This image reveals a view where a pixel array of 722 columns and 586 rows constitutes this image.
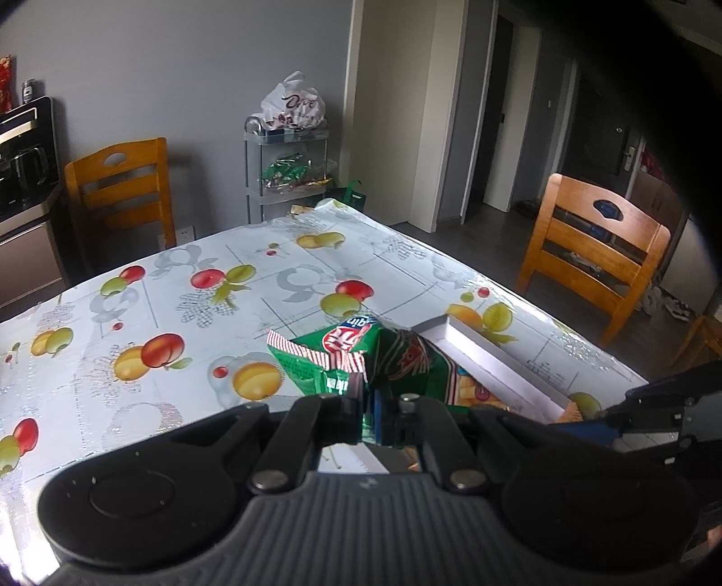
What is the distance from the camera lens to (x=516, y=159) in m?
2.891

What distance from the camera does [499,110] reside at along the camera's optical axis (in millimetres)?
2667

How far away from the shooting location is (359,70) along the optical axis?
159.1 centimetres

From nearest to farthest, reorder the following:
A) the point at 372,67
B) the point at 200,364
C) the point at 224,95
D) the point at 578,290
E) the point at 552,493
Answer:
the point at 552,493 < the point at 200,364 < the point at 578,290 < the point at 224,95 < the point at 372,67

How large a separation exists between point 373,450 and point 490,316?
0.262 meters

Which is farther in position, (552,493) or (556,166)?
(556,166)

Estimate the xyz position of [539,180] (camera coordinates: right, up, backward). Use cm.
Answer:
(204.2, 141.4, -338.8)

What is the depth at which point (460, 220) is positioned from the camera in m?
2.760

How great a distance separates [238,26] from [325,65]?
0.490 meters

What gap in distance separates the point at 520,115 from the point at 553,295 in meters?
1.921

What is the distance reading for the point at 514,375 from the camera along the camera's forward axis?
34.2 centimetres

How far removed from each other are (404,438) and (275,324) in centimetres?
34.3

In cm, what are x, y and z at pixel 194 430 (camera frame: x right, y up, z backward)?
(-4.4, -3.3, -7.3)

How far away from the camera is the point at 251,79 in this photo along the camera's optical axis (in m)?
1.138

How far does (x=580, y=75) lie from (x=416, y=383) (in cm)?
431.0

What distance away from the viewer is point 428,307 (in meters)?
0.471

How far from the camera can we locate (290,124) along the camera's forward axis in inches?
45.73

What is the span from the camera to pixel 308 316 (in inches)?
17.09

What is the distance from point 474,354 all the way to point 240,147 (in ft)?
4.436

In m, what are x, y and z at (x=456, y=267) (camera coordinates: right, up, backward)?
(0.140, 0.051, -0.510)

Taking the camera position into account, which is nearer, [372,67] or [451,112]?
[372,67]

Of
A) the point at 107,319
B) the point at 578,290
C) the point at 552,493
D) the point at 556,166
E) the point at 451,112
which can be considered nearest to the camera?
the point at 552,493
